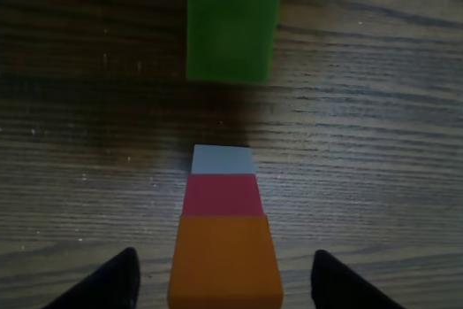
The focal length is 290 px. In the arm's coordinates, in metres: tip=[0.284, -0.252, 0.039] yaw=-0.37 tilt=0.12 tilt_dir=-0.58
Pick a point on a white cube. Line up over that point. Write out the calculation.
White cube: at (223, 159)
Spot straight below the gripper: (219, 184)
Error right in the image ≈ 0.002 m
Error up in the image ≈ 0.021 m
Image right, in the arm's axes = (cos(yaw), sin(yaw)) = (cos(-0.37), sin(-0.37)) = (0.932, -0.362)
Image up, in the arm's axes = (-sin(yaw), cos(yaw)) = (0.362, 0.932)
Move = error right × image right + error up × image up = 0.002 × (0.932, -0.362) + 0.021 × (0.362, 0.932) = (0.009, 0.019) m
Goal = tip + move = (0.284, -0.252) + (0.009, 0.019) = (0.293, -0.233) m
Length of the move = √(0.009² + 0.019²) = 0.021 m
Lined up before the move (within 0.02 m)? 0.021 ≥ 0.02, so no
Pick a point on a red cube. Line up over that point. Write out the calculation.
Red cube: at (223, 195)
Spot straight below the gripper: (219, 184)
Error right in the image ≈ 0.001 m
Error up in the image ≈ 0.023 m, after correcting for the viewing angle (in raw pixels, the point is below the landing spot)
Image right, in the arm's axes = (cos(yaw), sin(yaw)) = (cos(-0.37), sin(-0.37)) = (0.932, -0.362)
Image up, in the arm's axes = (-sin(yaw), cos(yaw)) = (0.362, 0.932)
Move = error right × image right + error up × image up = 0.001 × (0.932, -0.362) + 0.023 × (0.362, 0.932) = (0.009, 0.021) m
Goal = tip + move = (0.284, -0.252) + (0.009, 0.021) = (0.293, -0.231) m
Length of the move = √(0.009² + 0.021²) = 0.023 m
Lined up before the move (within 0.02 m)? 0.023 ≥ 0.02, so no
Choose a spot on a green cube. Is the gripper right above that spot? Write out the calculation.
Green cube: at (231, 40)
Spot straight below the gripper: (219, 184)
Error right in the image ≈ 0.004 m
Error up in the image ≈ 0.069 m
Image right, in the arm's axes = (cos(yaw), sin(yaw)) = (cos(-0.37), sin(-0.37)) = (0.932, -0.362)
Image up, in the arm's axes = (-sin(yaw), cos(yaw)) = (0.362, 0.932)
Move = error right × image right + error up × image up = 0.004 × (0.932, -0.362) + 0.069 × (0.362, 0.932) = (0.029, 0.063) m
Goal = tip + move = (0.284, -0.252) + (0.029, 0.063) = (0.313, -0.189) m
Length of the move = √(0.029² + 0.063²) = 0.069 m
Lined up (within 0.02 m)? 0.069 ≥ 0.02, so no
